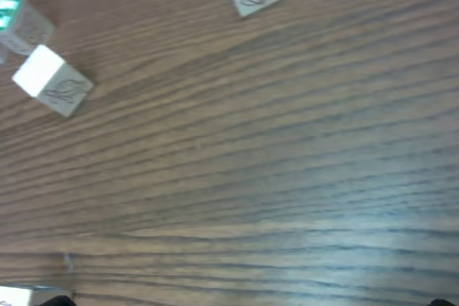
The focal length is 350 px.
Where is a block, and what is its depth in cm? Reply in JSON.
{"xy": [50, 80], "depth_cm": 21.9}
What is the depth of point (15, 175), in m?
0.245
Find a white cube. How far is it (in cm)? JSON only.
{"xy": [10, 302], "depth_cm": 17.8}
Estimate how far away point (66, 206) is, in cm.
22.3
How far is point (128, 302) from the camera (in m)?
0.192
